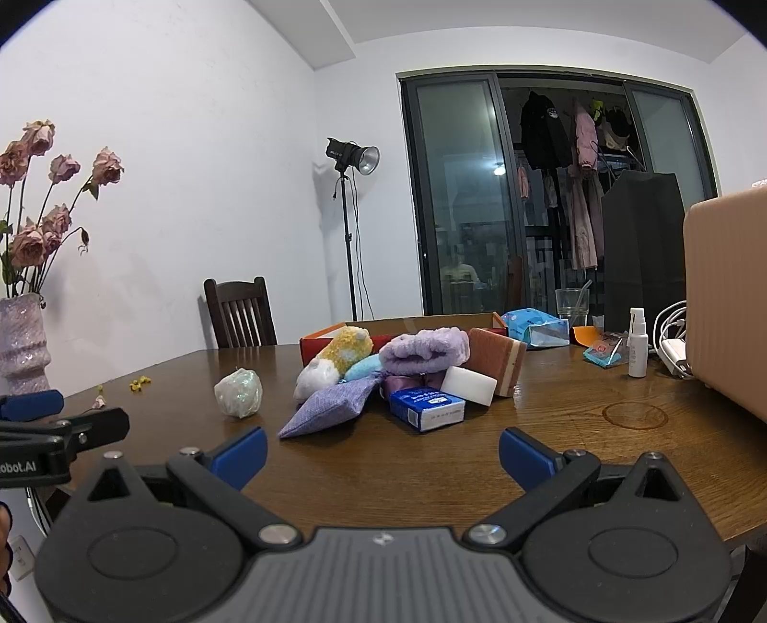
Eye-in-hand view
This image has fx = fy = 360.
Find the distance between the fuzzy purple roll and the camera. I need it in inches. Reply in plain English. If something is missing from the image, reply not visible.
=> The photo places the fuzzy purple roll at a depth of 16 inches.
Could a parallel gripper set to 0.52 inches close around the white sponge block? Write 1 for yes and 0 for no. If something is missing from the image, reply not visible.
=> 0
